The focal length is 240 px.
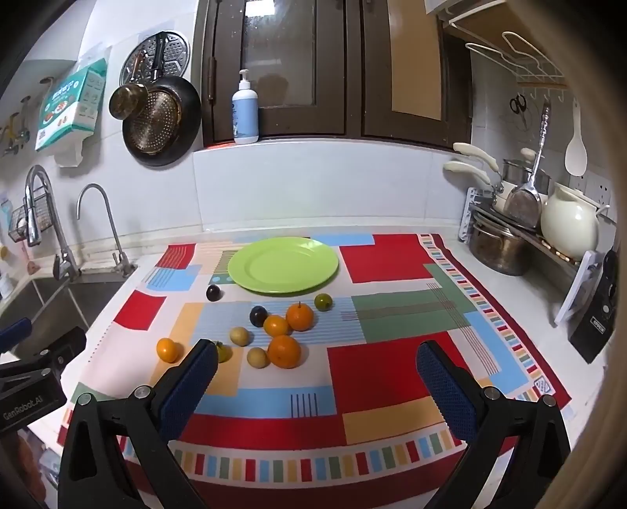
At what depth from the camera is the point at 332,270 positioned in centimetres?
44.4

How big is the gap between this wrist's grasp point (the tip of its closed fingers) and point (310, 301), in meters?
0.264

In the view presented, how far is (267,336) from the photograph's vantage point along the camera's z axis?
324 millimetres

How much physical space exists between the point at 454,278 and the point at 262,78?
0.654 meters

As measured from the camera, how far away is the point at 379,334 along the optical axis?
0.327 m

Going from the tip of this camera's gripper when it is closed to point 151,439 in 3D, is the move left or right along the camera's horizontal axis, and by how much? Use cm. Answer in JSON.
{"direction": "left", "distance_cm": 4.6}

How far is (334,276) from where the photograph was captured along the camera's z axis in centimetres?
45.9

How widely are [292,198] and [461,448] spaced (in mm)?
560

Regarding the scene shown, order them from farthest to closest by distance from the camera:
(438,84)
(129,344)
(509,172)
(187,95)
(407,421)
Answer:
(438,84)
(509,172)
(187,95)
(129,344)
(407,421)

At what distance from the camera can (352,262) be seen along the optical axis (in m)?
0.506

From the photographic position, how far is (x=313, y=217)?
1.892 ft

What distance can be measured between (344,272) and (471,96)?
654 millimetres

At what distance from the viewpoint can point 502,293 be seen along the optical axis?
398 millimetres

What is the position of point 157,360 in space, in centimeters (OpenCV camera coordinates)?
(-22.4, 12.7, 26.7)

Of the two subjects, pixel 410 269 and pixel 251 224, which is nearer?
pixel 410 269

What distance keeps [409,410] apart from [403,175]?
1.685 ft

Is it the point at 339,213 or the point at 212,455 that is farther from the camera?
the point at 339,213

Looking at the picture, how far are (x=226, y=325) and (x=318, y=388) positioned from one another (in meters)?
0.171

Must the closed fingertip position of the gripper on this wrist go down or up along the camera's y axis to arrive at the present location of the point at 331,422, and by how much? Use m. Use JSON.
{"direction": "down", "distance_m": 0.122}

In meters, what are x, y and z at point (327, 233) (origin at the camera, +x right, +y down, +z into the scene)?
(0.025, -0.086, 0.583)

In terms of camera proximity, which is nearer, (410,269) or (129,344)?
(129,344)

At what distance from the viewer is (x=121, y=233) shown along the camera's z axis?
0.524 meters

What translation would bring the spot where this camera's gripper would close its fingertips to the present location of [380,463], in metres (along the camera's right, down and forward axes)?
(0.059, 0.150, 0.041)

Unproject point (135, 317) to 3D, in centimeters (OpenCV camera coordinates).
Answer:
(-31.9, 8.5, 33.1)

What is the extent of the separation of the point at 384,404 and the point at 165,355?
277mm

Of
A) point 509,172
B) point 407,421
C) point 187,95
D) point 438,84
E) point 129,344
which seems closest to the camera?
point 407,421

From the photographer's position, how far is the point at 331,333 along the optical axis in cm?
33.1
